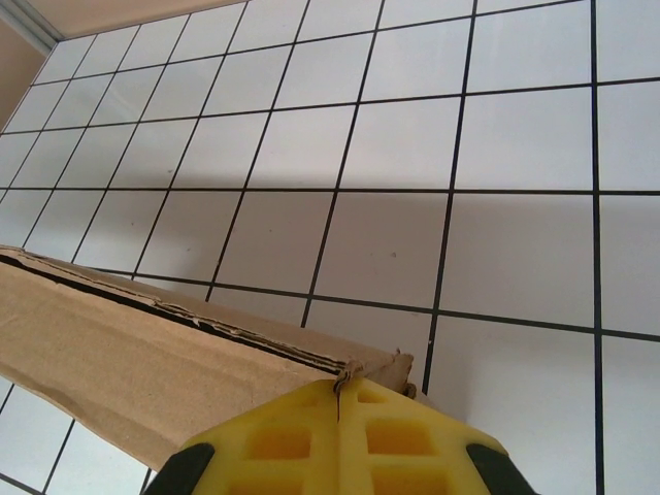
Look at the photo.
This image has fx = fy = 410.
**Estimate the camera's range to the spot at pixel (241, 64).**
49.3 centimeters.

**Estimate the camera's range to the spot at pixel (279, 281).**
34.6 centimeters.

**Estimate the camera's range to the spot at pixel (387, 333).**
29.5 centimeters.

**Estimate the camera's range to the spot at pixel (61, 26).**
72.2 centimeters.

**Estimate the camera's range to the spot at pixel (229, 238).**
38.5 centimeters.

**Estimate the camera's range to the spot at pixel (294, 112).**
42.5 centimeters.

